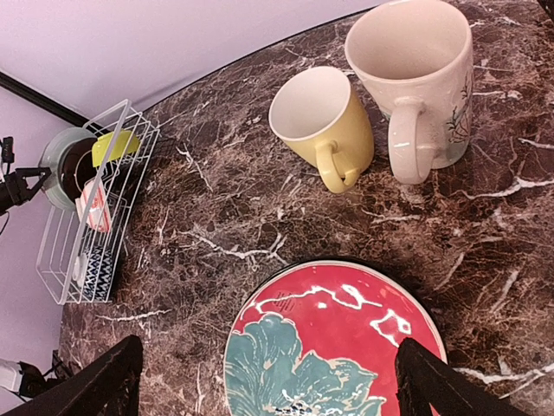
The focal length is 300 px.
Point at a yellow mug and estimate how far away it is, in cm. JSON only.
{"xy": [318, 114], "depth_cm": 27.8}
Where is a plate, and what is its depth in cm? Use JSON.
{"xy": [316, 337], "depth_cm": 25.3}
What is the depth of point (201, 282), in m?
0.39
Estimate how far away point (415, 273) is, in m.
0.24
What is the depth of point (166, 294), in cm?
42.2
